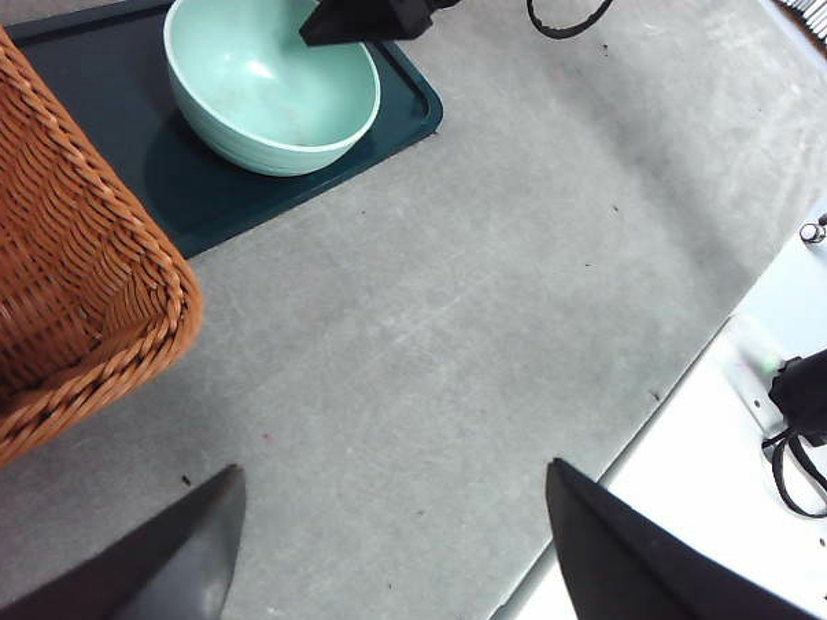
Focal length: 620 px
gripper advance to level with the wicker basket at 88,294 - 0.176m
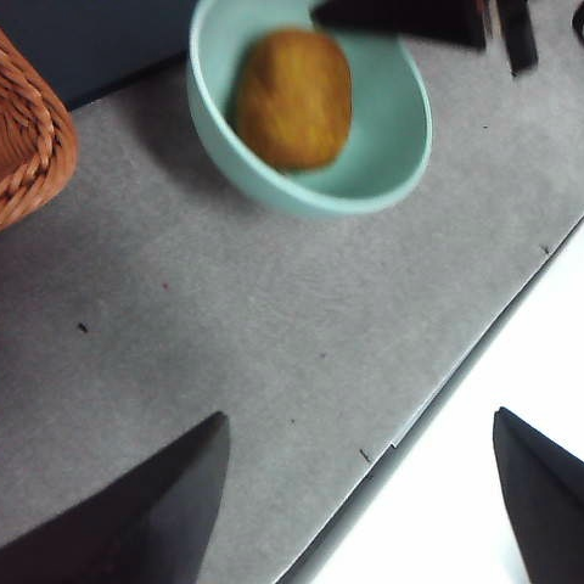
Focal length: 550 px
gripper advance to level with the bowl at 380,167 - 0.210m
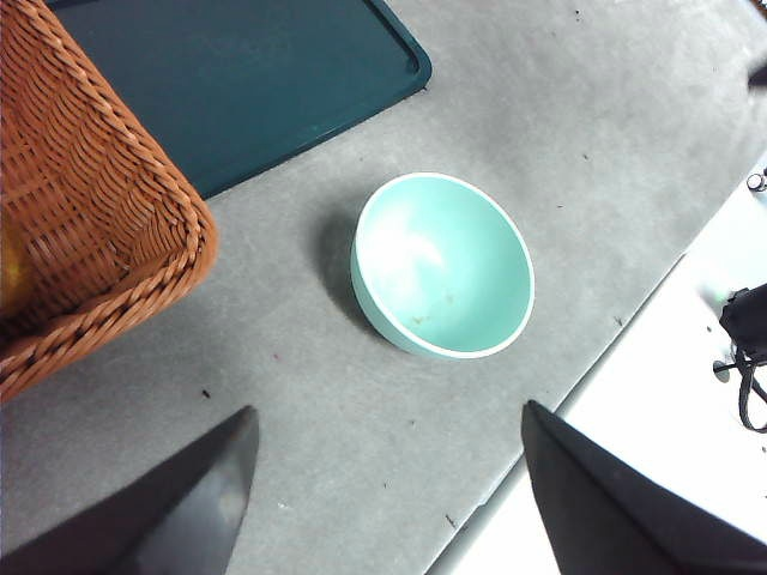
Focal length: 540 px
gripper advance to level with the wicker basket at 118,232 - 0.175m
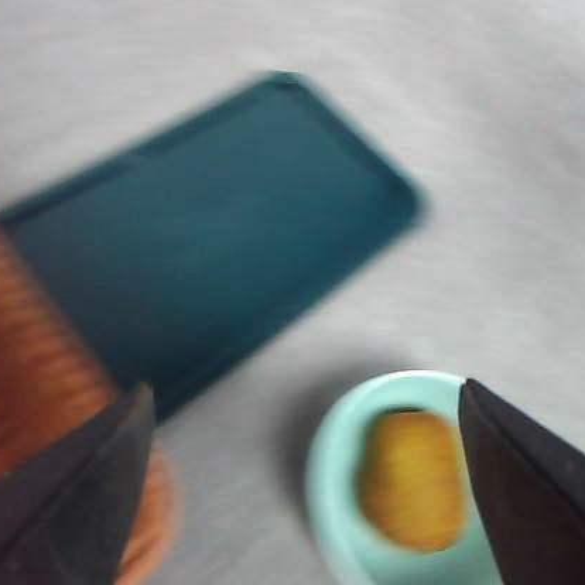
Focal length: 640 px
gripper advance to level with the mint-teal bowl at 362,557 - 0.158m
